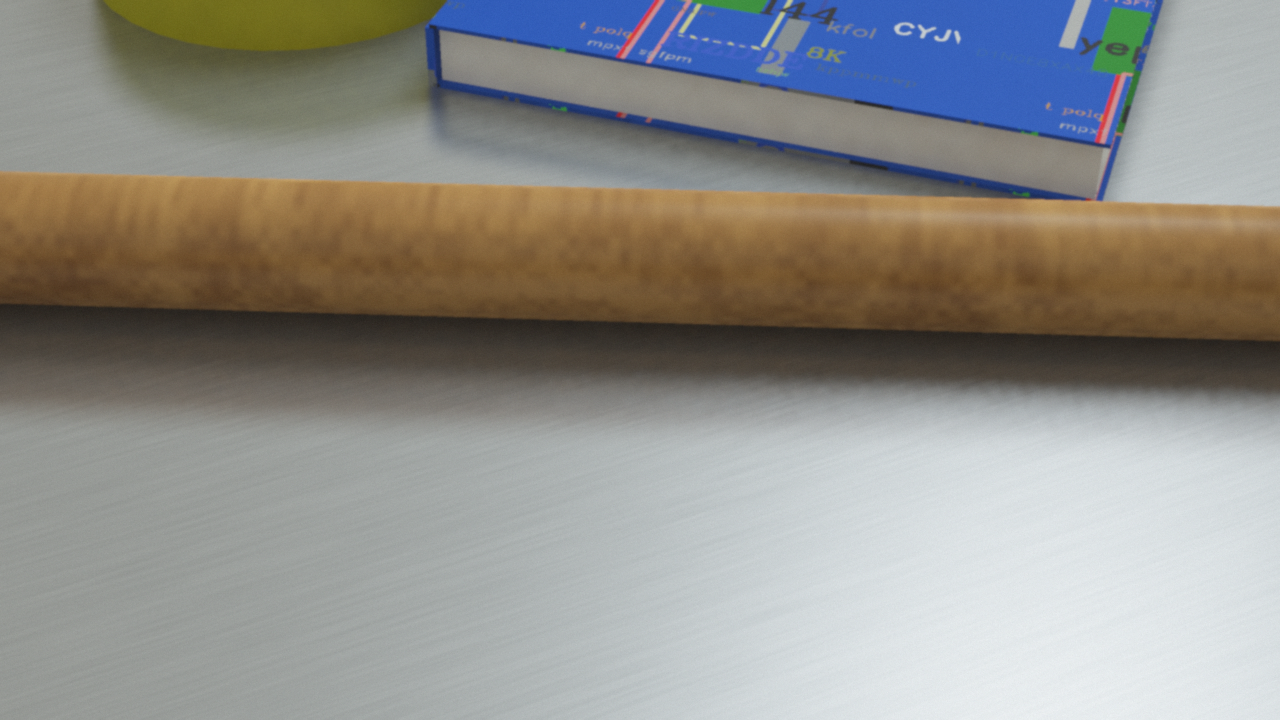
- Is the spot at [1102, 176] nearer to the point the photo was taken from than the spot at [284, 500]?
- no
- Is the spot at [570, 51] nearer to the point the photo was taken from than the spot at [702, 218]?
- no
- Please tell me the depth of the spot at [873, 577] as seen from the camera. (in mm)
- 344mm or so.
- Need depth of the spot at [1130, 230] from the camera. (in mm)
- Roughly 379mm.
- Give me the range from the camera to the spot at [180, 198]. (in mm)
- The spot at [180, 198] sits about 385mm away.
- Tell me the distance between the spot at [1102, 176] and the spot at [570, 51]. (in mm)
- That's roughly 115mm.
